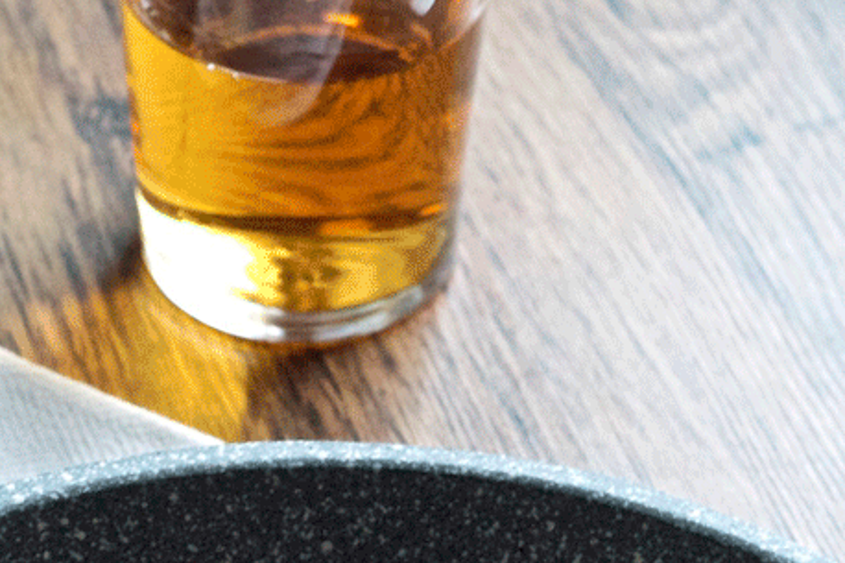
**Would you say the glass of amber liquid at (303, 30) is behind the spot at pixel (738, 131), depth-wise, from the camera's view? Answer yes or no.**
no

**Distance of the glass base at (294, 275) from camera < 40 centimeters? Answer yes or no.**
no

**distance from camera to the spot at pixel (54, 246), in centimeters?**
66.1

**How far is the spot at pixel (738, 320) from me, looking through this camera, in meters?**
0.645

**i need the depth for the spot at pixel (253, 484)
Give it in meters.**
0.535

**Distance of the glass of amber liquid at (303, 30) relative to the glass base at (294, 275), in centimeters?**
5.9

